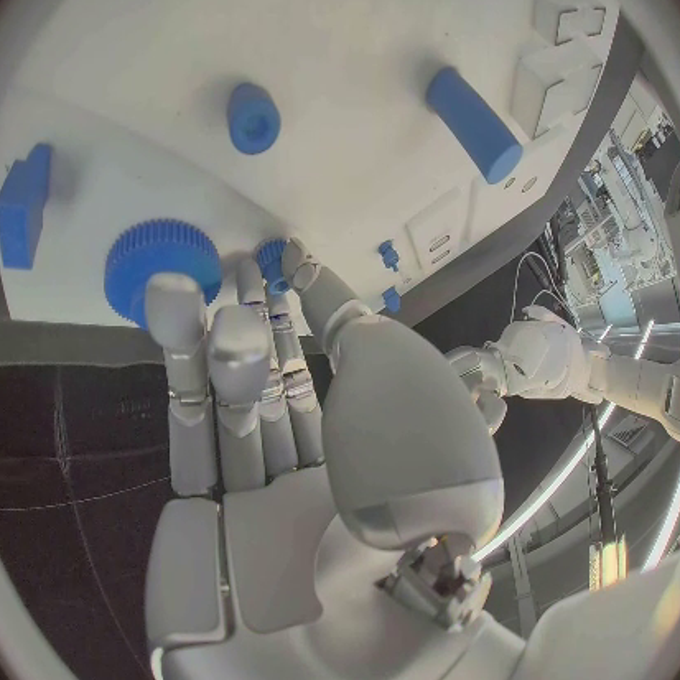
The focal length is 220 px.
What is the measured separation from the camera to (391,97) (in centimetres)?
6.4

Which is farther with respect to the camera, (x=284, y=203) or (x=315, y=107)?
(x=284, y=203)

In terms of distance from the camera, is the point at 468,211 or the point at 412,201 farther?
the point at 468,211

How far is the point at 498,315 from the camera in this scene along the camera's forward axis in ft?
2.280

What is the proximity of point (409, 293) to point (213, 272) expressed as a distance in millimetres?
314

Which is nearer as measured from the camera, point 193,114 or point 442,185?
point 193,114

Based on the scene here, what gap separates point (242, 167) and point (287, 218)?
0.118 ft

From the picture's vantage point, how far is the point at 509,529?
149.2 cm

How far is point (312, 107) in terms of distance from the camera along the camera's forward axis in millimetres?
59

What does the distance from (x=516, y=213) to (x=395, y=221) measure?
22.9 cm

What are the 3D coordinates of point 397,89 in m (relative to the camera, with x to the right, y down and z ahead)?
(0.022, -0.076, 0.062)

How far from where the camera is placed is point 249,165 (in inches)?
2.65

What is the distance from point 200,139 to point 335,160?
0.055m

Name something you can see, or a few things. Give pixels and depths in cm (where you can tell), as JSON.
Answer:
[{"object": "blue gear", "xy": [152, 264], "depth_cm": 7.3}, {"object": "blue block", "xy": [20, 201]}]

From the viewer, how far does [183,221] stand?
7.9cm

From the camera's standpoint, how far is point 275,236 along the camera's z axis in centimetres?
11.7

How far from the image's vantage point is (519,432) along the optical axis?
0.927 metres

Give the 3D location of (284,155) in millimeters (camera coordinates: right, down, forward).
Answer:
(-21, -56, 71)
